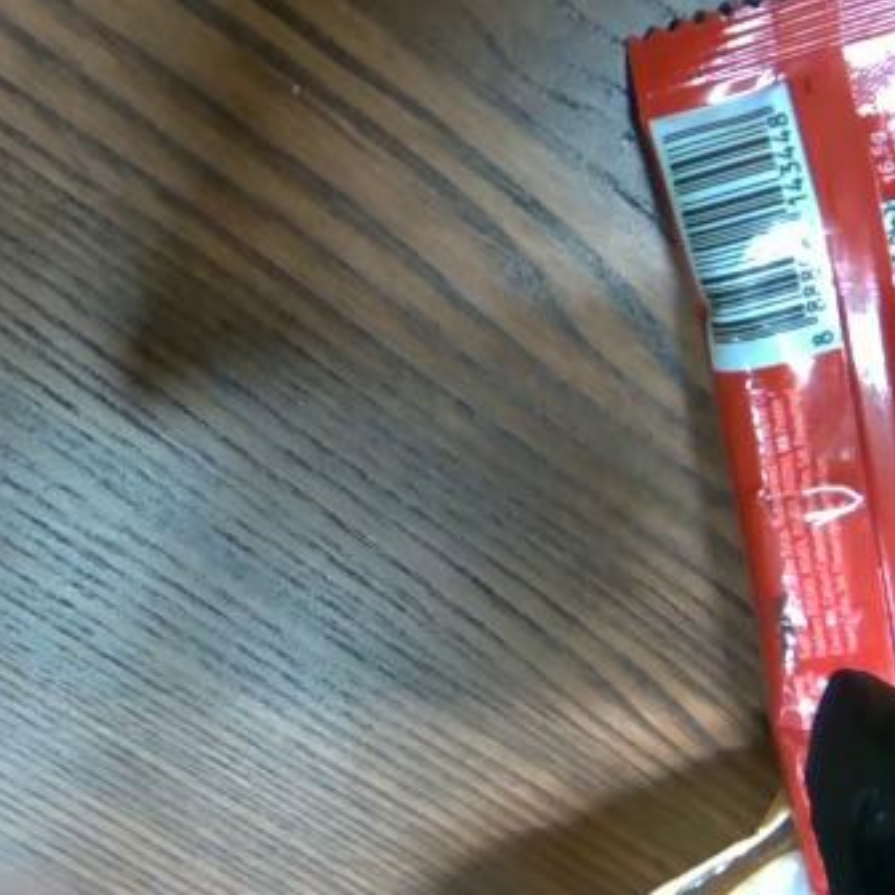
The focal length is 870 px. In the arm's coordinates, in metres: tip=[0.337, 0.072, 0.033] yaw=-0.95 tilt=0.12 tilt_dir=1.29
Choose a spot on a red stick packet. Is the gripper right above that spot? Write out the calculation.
Red stick packet: at (792, 94)
Going straight down, the gripper lands at: (350, 544)
Gap right in the image ≈ 0.052 m
Gap up in the image ≈ 0.065 m
Image right, in the arm's axes = (cos(yaw), sin(yaw)) = (cos(-0.95), sin(-0.95)) = (0.582, -0.813)
Image up, in the arm's axes = (-sin(yaw), cos(yaw)) = (0.813, 0.582)
Move = gap right · image right + gap up · image up = 0.052 · (0.582, -0.813) + 0.065 · (0.813, 0.582) = (0.083, -0.004) m
Target = tip + move = (0.337, 0.072) + (0.083, -0.004) = (0.420, 0.068) m
Length of the move = √(0.083² + (-0.004)²) = 0.083 m
Lined up (within 0.02 m)? 0.083 ≥ 0.02, so no
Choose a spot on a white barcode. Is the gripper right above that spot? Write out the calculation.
White barcode: at (733, 161)
Going straight down, the gripper lands at: (350, 544)
Gap right in the image ≈ 0.046 m
Gap up in the image ≈ 0.057 m
Image right, in the arm's axes = (cos(yaw), sin(yaw)) = (cos(-0.95), sin(-0.95)) = (0.582, -0.813)
Image up, in the arm's axes = (-sin(yaw), cos(yaw)) = (0.813, 0.582)
Move = gap right · image right + gap up · image up = 0.046 · (0.582, -0.813) + 0.057 · (0.813, 0.582) = (0.073, -0.004) m
Target = tip + move = (0.337, 0.072) + (0.073, -0.004) = (0.410, 0.068) m
Length of the move = √(0.073² + (-0.004)²) = 0.073 m
Lined up (within 0.02 m)? 0.073 ≥ 0.02, so no
